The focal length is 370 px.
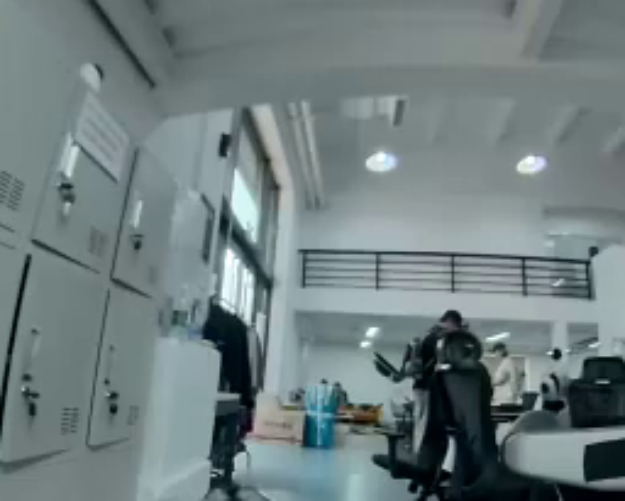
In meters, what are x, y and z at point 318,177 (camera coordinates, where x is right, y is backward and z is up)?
(0.118, -6.317, 1.228)

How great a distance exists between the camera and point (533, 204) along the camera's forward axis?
6378 millimetres

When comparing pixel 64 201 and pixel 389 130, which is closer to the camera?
pixel 64 201

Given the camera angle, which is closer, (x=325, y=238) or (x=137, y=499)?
(x=137, y=499)

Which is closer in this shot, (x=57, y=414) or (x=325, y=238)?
(x=57, y=414)

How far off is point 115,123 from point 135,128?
98.1 centimetres

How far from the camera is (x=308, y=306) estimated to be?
18.882 feet

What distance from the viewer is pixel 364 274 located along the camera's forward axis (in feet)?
19.900

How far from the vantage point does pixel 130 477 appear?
2.968 ft

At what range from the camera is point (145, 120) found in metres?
1.863

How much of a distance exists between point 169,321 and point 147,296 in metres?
0.255

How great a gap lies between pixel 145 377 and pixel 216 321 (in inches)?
67.39

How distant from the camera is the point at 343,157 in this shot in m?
6.376

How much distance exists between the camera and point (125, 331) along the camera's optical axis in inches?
36.87

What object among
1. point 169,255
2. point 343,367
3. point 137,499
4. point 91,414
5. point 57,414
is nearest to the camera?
point 57,414

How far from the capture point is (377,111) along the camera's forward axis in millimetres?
5417

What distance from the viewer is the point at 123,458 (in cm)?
87.3

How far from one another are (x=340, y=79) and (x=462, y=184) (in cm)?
519.3

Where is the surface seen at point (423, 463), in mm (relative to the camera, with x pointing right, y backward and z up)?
(681, -1918, -1169)

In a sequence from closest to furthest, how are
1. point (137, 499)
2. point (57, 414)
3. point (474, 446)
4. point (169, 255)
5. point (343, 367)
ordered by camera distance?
point (57, 414) → point (137, 499) → point (169, 255) → point (474, 446) → point (343, 367)

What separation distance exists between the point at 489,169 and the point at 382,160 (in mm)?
1841

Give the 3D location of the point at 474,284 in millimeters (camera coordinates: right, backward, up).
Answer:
(2649, -6042, -501)

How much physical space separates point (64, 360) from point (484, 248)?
6.499 metres
